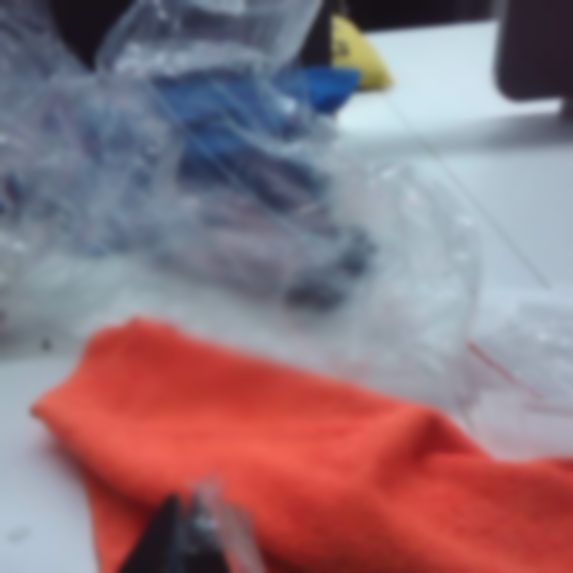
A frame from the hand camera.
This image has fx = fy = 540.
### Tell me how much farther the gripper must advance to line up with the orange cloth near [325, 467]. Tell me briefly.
The orange cloth near [325, 467]: 96 mm.

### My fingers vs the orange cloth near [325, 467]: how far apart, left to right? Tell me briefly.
Roughly 45 mm right.

